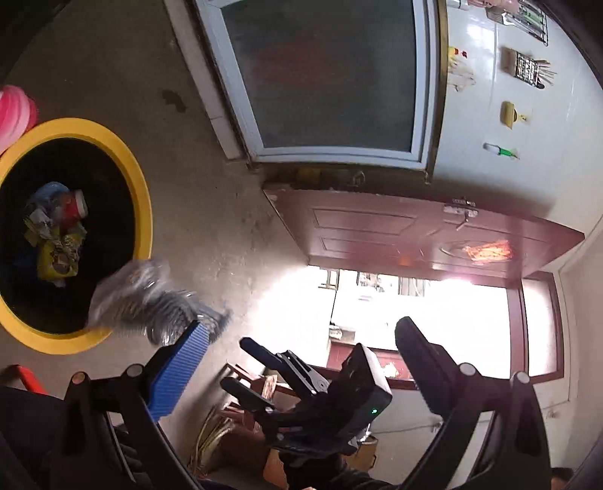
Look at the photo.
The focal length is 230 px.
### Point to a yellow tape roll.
no yellow tape roll visible

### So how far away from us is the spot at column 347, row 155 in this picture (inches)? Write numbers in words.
twenty-seven inches

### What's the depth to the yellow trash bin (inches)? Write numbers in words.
nine inches

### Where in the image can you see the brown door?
column 415, row 230

